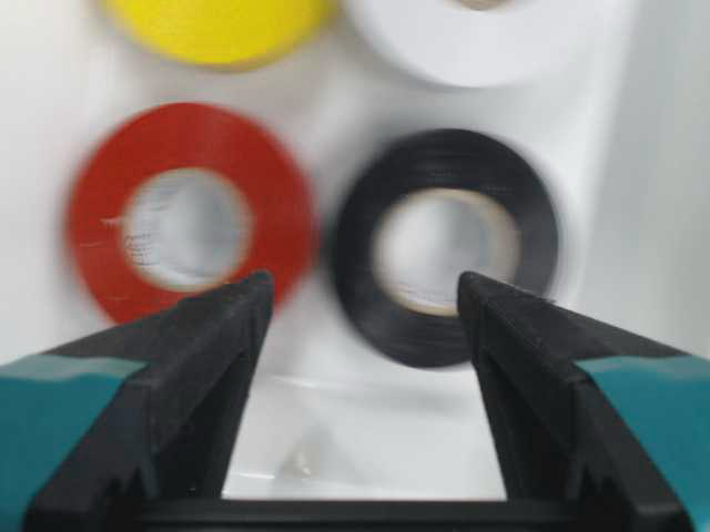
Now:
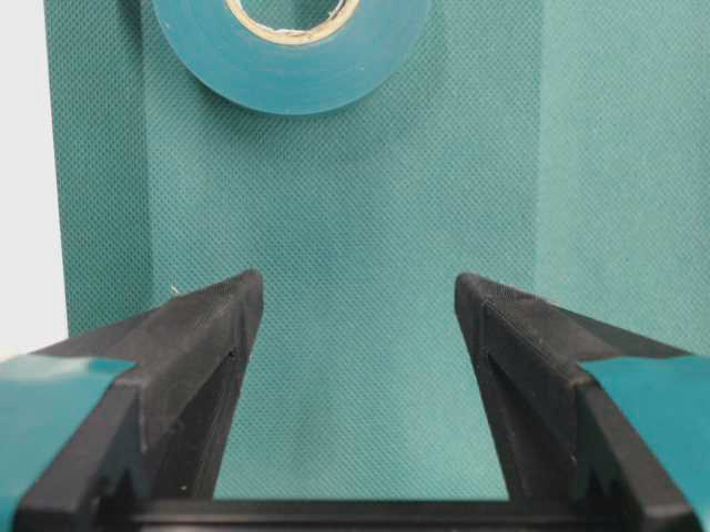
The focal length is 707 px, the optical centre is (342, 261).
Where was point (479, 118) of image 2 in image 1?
out of view
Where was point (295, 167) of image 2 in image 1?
out of view
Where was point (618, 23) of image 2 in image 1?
out of view
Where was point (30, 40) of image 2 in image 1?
out of view
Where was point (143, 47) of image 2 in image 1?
out of view
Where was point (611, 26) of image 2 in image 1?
out of view
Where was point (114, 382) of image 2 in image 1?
on the gripper
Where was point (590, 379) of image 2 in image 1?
on the gripper
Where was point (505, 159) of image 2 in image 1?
out of view
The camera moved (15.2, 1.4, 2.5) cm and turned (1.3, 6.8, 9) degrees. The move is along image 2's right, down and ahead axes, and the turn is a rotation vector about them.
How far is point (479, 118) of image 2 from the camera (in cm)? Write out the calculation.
In image 1: out of view, so can't triangulate
Depth by eye ≈ 19.8 cm
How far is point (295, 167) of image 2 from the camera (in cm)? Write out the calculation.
In image 1: out of view, so can't triangulate
Depth by eye ≈ 19.7 cm
